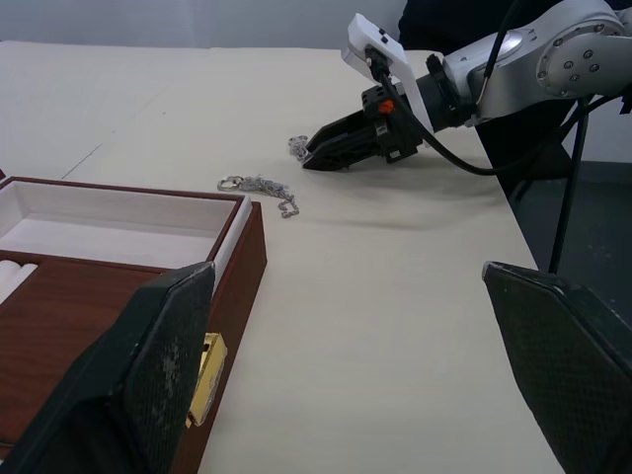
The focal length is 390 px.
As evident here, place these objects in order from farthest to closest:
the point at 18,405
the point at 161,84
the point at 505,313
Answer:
1. the point at 161,84
2. the point at 18,405
3. the point at 505,313

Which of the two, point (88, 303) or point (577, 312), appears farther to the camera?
point (88, 303)

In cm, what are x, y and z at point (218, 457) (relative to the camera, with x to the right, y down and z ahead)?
(-4.3, 9.9, 17.3)

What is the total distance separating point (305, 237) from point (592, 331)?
22.9cm

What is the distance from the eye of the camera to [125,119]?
45.5cm

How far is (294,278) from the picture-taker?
0.840 ft

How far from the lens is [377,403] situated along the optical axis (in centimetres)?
19.1

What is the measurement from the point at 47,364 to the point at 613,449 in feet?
0.553

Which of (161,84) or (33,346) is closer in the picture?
(33,346)

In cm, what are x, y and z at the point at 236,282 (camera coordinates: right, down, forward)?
(-4.1, 2.5, 20.2)

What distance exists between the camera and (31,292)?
0.567 feet

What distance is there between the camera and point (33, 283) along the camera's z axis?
6.97 inches

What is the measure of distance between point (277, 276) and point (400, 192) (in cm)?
13.4

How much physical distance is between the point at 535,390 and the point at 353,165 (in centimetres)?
29.9

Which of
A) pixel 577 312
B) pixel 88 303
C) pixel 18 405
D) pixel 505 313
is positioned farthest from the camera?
pixel 88 303

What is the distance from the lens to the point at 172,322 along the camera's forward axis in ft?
0.239

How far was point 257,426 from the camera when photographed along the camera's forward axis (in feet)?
0.602

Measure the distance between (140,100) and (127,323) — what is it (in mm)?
511

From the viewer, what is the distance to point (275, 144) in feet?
1.306

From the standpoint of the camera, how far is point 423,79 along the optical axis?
0.312 meters

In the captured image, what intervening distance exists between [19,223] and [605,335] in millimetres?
308

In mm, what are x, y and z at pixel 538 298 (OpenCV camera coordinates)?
(45, 13, 78)

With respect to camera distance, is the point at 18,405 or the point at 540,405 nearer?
the point at 540,405
